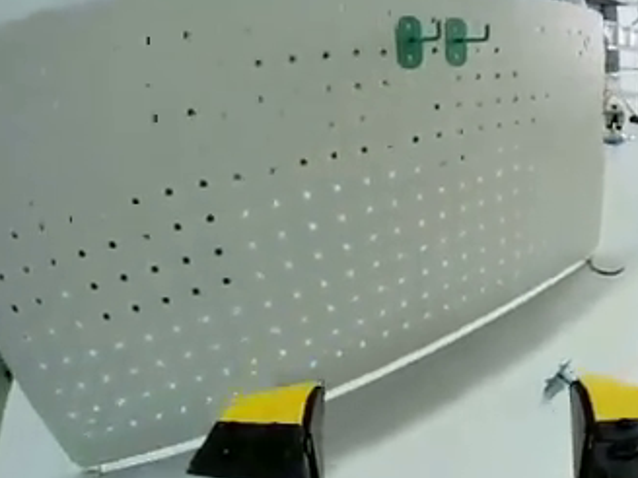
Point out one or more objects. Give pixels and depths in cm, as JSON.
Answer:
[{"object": "small metal hook", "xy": [557, 383], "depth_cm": 33.0}]

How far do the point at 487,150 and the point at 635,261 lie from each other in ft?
1.116

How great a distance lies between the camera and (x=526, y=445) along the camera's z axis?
0.278 m

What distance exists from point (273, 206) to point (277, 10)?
143 mm

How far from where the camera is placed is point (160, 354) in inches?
12.15

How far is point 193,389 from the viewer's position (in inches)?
12.94

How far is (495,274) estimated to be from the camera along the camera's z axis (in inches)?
16.99

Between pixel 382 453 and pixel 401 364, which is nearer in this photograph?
pixel 382 453

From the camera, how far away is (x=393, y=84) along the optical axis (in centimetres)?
31.3

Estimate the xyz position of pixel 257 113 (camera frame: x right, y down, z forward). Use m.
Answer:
(-0.047, -0.086, 0.282)

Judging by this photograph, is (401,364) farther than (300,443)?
Yes

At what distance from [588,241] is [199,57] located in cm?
54.9

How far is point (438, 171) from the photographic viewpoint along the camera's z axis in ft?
1.171

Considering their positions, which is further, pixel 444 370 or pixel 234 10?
pixel 444 370

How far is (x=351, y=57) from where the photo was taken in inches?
11.51

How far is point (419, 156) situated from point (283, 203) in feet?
0.415

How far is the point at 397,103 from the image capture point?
0.320 meters

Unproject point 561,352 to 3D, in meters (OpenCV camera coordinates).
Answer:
(0.245, 0.128, 0.367)
